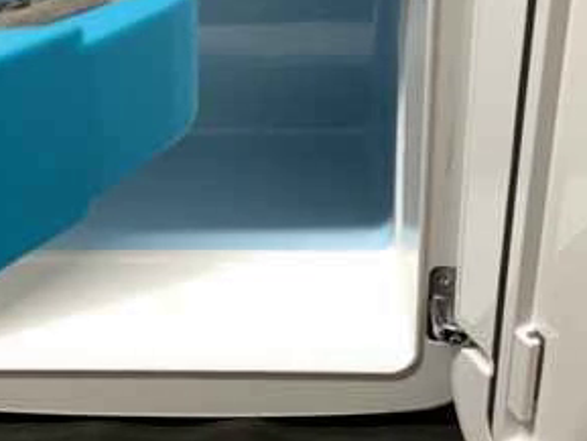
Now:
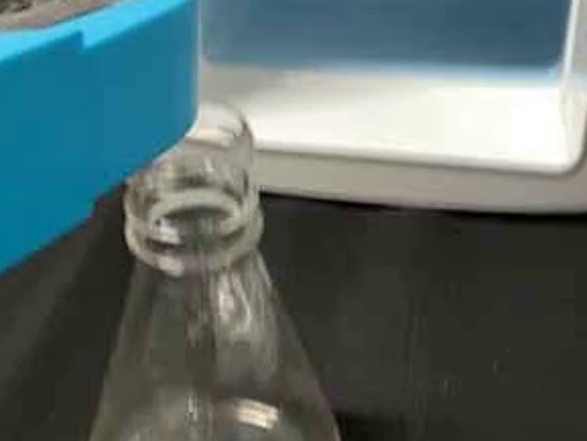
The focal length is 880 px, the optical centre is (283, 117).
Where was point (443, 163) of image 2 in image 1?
[263, 369]
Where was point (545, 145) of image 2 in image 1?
[378, 337]
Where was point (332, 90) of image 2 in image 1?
[139, 268]
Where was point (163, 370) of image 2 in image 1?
out of view
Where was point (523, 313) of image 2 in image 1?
out of view
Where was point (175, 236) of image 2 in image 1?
out of view
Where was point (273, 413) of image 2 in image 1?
out of view
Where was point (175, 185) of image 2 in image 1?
out of view
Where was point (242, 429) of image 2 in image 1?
out of view
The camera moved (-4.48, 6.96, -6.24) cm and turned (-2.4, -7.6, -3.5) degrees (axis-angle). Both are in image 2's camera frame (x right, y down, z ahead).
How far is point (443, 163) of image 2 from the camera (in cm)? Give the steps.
In image 1: (263, 369)
Lens distortion: small
With the camera's turn undone = (263, 369) rotated by (2.4, 7.6, 3.5) degrees = (365, 332)
Shift in y = 332 - 163 = 169 px
Pixels from centre = 332 - 117 = 215 px
Depth = (focal length * move down - pixels from centre * move ahead) / shift = (880 * 6.96 - 215 * (-6.24)) / 169 = (6124.8 - (-1341.6)) / 169 = 7466.4 / 169 = 44.2 cm
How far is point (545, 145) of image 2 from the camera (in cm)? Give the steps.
In image 1: (378, 337)
Lens distortion: small
With the camera's turn undone = (378, 337) rotated by (2.4, 7.6, 3.5) degrees = (484, 312)
Shift in y = 312 - 145 = 167 px
Pixels from centre = 312 - 117 = 195 px
Depth = (focal length * move down - pixels from centre * move ahead) / shift = (880 * 6.96 - 195 * (-6.24)) / 167 = (6124.8 - (-1216.8)) / 167 = 7341.6 / 167 = 44.0 cm
